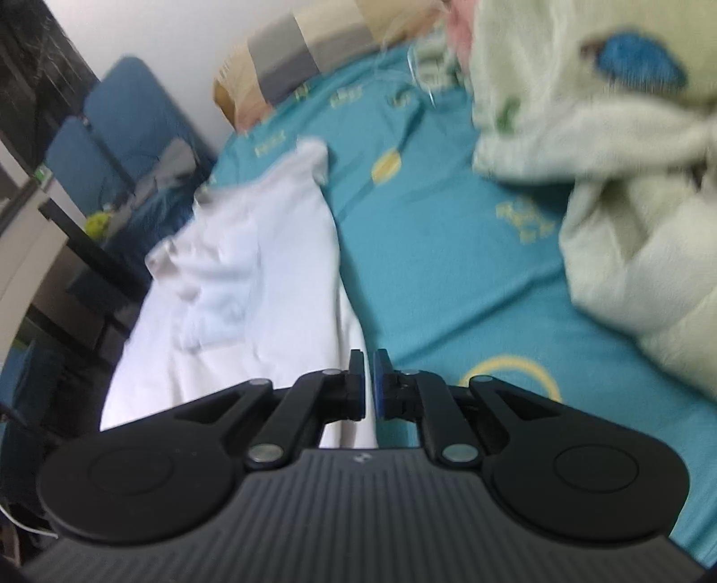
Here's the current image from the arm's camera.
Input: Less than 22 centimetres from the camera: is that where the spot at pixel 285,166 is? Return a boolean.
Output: false
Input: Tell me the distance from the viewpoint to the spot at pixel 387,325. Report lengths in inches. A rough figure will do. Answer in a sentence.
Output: In this image, the depth of the spot at pixel 387,325 is roughly 10 inches.
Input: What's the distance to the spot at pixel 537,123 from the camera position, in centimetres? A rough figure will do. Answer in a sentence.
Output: Relative to the camera, the spot at pixel 537,123 sits at a depth of 21 centimetres.
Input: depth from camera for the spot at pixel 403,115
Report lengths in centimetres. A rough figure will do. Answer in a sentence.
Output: The spot at pixel 403,115 lies at roughly 44 centimetres from the camera.
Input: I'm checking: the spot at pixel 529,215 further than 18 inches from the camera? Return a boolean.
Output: false
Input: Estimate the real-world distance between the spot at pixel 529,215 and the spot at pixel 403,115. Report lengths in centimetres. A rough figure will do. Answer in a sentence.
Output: Taking depth into account, the spot at pixel 529,215 and the spot at pixel 403,115 are 26 centimetres apart.
